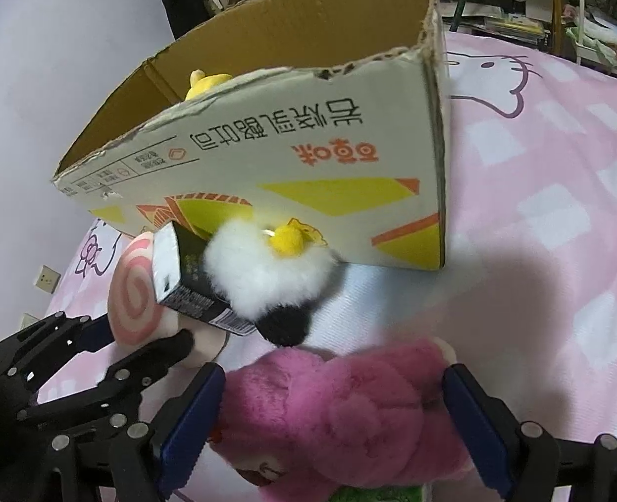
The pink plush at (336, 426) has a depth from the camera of 8.0 cm.
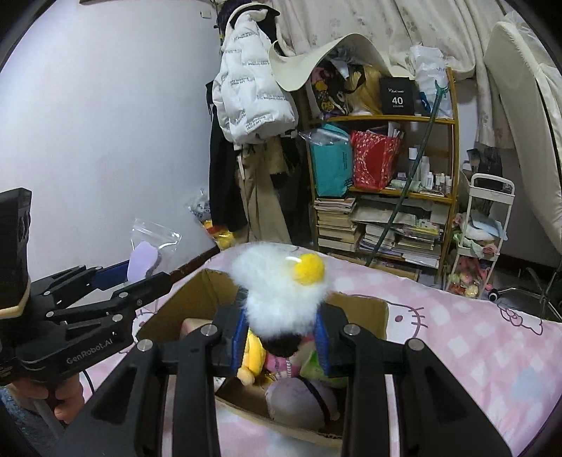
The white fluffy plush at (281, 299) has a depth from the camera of 9.8 cm.
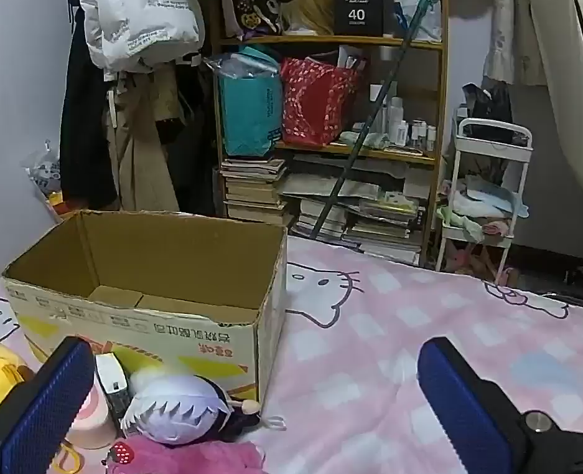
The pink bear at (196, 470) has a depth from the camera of 21.1 cm.
